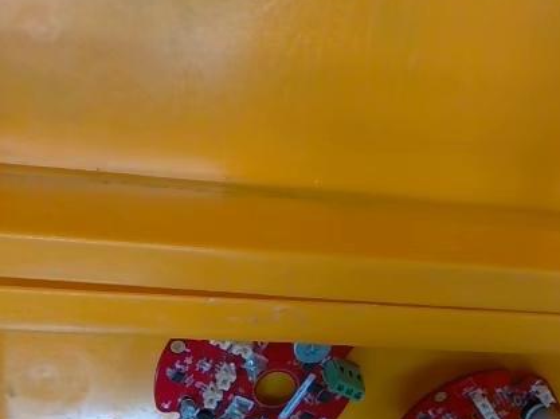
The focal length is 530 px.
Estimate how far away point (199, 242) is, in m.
0.165
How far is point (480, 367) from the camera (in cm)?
25.4
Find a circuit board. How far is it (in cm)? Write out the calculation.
Position in the image: (211, 395)
Edge pixels: (155, 398), (346, 405)
Apparent span = sqrt((346 - 155)^2 + (405 - 398)^2) = 191 px
Physical span ≈ 8.8 cm
Depth = focal length * physical span / apparent span = 530 * 8.8 / 191 = 24.4 cm
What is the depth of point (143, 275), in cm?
16.2
